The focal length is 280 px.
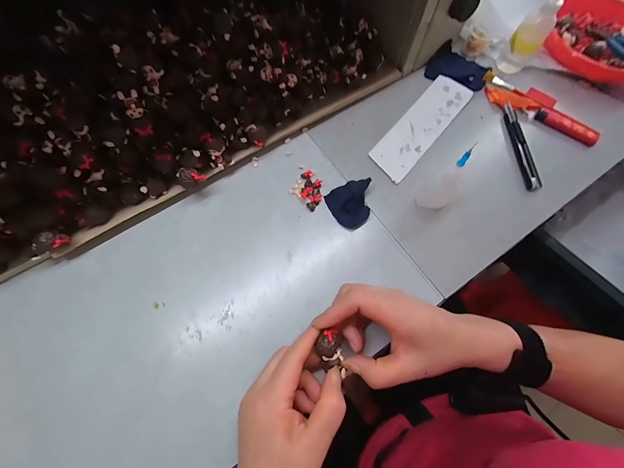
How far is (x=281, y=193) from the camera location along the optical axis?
1.105ft

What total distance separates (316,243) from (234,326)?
0.406 feet

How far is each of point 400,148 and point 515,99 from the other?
0.195m

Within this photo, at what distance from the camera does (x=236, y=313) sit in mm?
286

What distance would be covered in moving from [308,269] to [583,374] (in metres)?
0.263

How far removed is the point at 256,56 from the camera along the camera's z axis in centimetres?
31.8

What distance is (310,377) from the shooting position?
250 millimetres

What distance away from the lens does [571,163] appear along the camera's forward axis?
1.181 feet

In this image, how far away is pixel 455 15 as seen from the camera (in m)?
0.352

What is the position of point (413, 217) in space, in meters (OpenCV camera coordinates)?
(0.122, -0.020, 0.331)

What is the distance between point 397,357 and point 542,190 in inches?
11.17

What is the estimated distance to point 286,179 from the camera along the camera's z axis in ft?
1.126

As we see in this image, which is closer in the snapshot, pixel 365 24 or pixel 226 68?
pixel 226 68

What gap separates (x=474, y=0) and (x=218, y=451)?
565mm

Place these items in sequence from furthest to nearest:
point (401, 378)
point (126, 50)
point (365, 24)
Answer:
point (365, 24), point (126, 50), point (401, 378)

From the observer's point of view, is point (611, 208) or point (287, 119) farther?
point (611, 208)

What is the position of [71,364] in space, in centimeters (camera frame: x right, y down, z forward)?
(-22.4, 12.1, 25.7)

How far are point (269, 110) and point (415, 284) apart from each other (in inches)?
10.63

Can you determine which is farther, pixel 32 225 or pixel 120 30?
pixel 120 30

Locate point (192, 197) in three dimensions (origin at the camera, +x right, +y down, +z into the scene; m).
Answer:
(-0.144, -0.044, 0.331)

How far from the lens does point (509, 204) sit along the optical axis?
33.6 cm

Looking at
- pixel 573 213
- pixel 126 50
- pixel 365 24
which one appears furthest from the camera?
pixel 573 213

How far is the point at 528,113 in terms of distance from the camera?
390 millimetres
